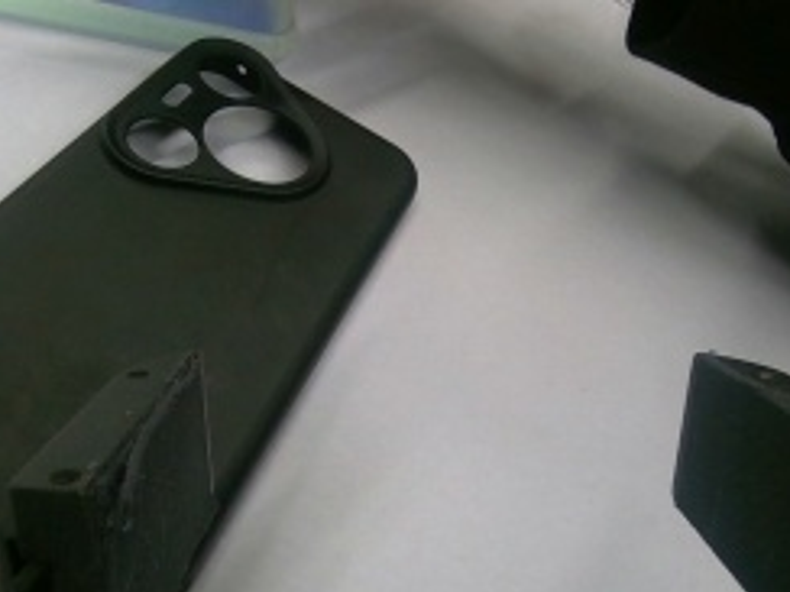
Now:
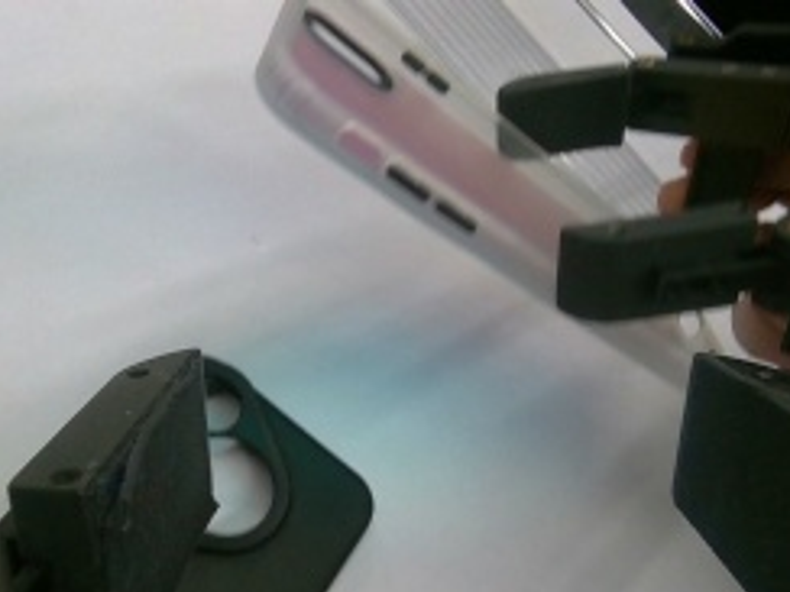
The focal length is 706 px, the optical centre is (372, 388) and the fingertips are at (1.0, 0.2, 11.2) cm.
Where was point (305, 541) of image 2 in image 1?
[348, 197]
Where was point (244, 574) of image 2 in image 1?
[294, 218]
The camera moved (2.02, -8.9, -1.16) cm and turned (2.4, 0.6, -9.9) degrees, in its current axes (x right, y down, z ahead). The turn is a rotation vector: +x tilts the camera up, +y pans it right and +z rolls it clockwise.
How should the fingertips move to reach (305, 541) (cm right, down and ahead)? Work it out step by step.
Same point in image 1: (348, 197)
Lens distortion: small
Corrected for the turn = (348, 197) rotated by (-2.4, -0.6, 9.9) degrees = (371, 226)
Shift in y = 226 - 541 = -315 px
Pixels from centre = 226 - 388 = -162 px
Depth = (focal length * move down - pixels from centre * move ahead) / shift = (706 * (-8.9) - (-162) * (-1.16)) / (-315) = (-6283.4 - 187.92) / (-315) = -6471.32 / (-315) = 20.5 cm
Right of the camera = (x - centre x) * depth / focal length = (305 - 372) * 20.5 / 706 = -1.9 cm
Down from the camera = (y - centre y) * depth / focal length = (541 - 388) * 20.5 / 706 = 4.4 cm
From the fingertips = (right, down, depth) - fingertips = (-1.9, 4.4, 20.5) - (1.0, 0.2, 11.2) = (-2.9, 4.2, 9.3) cm
Between the fingers? no
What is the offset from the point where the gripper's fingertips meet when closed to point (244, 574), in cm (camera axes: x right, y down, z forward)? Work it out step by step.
Same point in image 1: (294, 218)
Lens distortion: small
Corrected for the turn = (294, 218) rotated by (-2.4, -0.6, 9.9) degrees = (315, 237)
Shift in y = 237 - 574 = -337 px
Pixels from centre = 237 - 388 = -151 px
Depth = (focal length * move down - pixels from centre * move ahead) / shift = (706 * (-8.9) - (-151) * (-1.16)) / (-337) = (-6283.4 - 175.16) / (-337) = -6458.56 / (-337) = 19.2 cm
Right of the camera = (x - centre x) * depth / focal length = (244 - 372) * 19.2 / 706 = -3.5 cm
Down from the camera = (y - centre y) * depth / focal length = (574 - 388) * 19.2 / 706 = 5.1 cm
From the fingertips = (right, down, depth) - fingertips = (-3.5, 5.1, 19.2) - (1.0, 0.2, 11.2) = (-4.5, 4.9, 8.0) cm
Between the fingers? no
